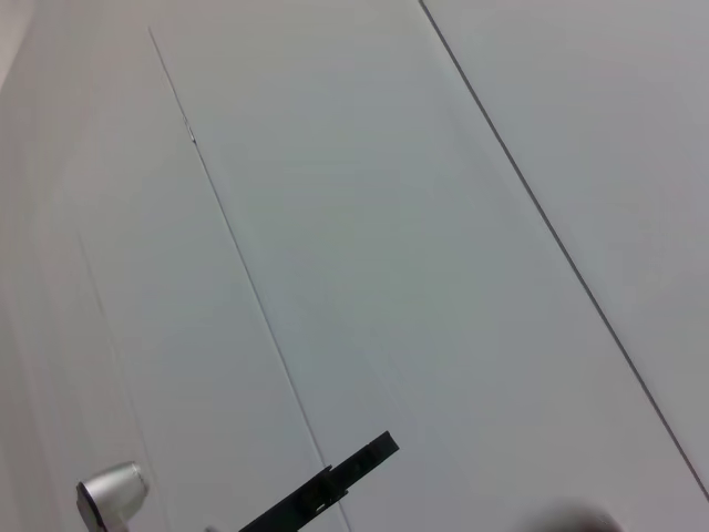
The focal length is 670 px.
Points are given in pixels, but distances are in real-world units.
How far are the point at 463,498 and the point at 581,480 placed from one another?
0.11 m

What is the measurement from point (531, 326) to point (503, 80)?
0.21 metres

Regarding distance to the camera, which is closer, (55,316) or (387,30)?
(387,30)

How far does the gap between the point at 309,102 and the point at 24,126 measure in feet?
2.49

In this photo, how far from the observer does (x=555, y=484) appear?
533mm

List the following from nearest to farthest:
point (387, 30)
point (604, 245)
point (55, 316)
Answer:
point (604, 245)
point (387, 30)
point (55, 316)

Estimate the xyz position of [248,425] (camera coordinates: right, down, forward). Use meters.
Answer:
(-0.133, 0.185, 0.791)

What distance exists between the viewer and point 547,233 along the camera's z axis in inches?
21.29

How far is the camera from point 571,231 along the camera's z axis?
1.731 feet

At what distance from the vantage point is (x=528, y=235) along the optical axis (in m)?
0.55

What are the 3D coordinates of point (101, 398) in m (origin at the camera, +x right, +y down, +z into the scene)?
(-0.397, 0.199, 1.031)

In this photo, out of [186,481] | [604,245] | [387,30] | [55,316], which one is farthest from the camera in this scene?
[55,316]

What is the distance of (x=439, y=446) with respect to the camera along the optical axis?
1.990 ft

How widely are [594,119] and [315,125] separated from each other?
1.005 ft

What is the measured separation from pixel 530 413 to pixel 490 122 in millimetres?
247

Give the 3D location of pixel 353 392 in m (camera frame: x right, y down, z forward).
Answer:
(-0.008, 0.127, 0.677)

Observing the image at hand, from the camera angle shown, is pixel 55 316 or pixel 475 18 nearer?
pixel 475 18

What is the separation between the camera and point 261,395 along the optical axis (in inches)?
30.50

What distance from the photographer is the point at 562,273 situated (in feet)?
1.74

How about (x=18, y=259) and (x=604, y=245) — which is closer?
(x=604, y=245)

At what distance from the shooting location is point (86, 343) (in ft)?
3.49

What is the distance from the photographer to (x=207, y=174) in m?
0.85

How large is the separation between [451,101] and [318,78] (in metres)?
0.18
